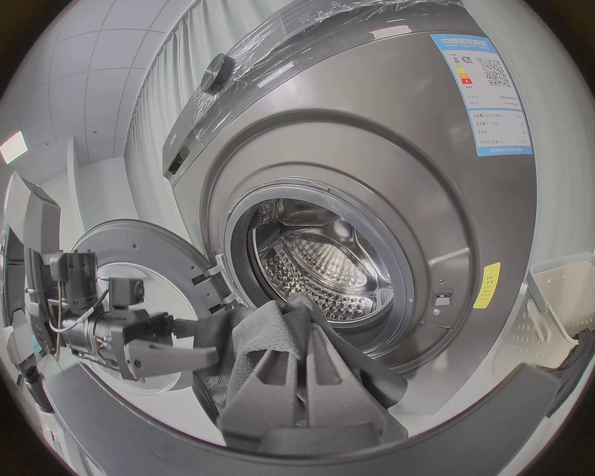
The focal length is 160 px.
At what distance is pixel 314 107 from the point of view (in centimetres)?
12.3

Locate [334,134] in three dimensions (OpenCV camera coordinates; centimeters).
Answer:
(3.4, -9.6, 13.1)

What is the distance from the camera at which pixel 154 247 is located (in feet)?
0.829

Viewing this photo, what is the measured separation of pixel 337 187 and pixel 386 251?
0.081 meters

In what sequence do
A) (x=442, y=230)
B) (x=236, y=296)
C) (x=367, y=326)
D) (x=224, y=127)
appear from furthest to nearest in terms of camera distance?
(x=236, y=296) > (x=367, y=326) > (x=224, y=127) > (x=442, y=230)

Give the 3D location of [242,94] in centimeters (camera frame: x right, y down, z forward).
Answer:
(-6.6, -17.1, 14.6)

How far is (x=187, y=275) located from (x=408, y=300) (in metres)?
0.378

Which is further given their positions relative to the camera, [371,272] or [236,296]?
[371,272]

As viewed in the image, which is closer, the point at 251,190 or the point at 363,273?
the point at 251,190

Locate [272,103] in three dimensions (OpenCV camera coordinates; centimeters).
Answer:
(-2.7, -14.1, 13.7)

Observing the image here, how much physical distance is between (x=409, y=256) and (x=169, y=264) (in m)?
0.392

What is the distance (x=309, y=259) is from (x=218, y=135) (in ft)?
1.598

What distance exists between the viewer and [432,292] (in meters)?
0.137

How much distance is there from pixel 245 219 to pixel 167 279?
0.698 ft

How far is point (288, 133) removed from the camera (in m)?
0.153

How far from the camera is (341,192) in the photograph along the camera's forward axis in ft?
0.492

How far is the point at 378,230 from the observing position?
0.474 feet

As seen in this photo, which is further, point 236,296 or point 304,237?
point 304,237

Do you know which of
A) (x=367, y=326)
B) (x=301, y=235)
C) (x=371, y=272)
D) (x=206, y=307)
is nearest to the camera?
(x=367, y=326)

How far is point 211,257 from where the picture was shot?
0.344 meters

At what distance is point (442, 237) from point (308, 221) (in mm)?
430

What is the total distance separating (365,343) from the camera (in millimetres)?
219

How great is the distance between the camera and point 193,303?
296 mm
